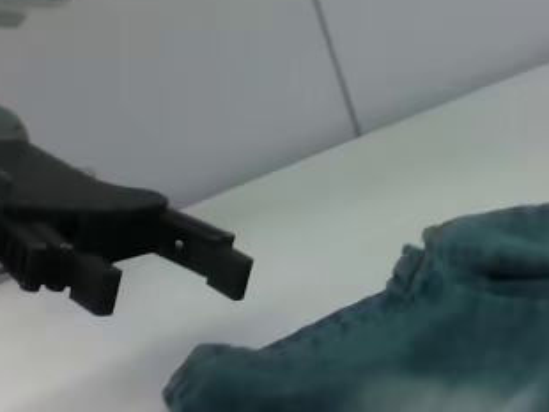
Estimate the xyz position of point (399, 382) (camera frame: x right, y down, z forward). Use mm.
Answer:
(60, 85, 516)

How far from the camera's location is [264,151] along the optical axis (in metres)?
0.922

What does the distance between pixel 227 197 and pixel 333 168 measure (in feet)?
0.308

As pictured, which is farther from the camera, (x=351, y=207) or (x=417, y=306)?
(x=351, y=207)

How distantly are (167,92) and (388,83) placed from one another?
19.8 centimetres

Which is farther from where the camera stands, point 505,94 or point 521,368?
point 505,94

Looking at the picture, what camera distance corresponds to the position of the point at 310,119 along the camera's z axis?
927mm

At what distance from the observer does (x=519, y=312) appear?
0.535 metres

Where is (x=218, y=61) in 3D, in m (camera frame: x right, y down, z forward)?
(-0.047, -0.121, 0.889)

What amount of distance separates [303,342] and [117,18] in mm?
377

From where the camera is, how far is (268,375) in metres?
0.562

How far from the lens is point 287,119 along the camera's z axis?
92.1 cm

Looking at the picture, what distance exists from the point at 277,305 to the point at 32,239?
218 millimetres

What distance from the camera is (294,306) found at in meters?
0.643

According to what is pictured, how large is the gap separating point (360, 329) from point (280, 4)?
39.3 centimetres

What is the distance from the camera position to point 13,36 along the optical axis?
0.834m

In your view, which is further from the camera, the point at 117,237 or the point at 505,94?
the point at 505,94

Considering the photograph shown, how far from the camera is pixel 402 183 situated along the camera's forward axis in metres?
0.787

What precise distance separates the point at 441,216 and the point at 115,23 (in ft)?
1.055

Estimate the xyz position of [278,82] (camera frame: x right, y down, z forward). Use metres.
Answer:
(0.004, -0.106, 0.910)

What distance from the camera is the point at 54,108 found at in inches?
33.83
